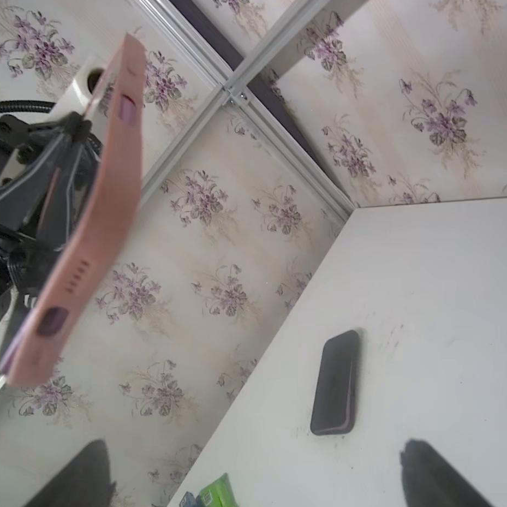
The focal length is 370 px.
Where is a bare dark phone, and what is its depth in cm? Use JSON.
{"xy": [338, 370], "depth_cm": 56.0}
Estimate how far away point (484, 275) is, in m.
0.48
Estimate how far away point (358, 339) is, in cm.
58.1
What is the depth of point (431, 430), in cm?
41.4
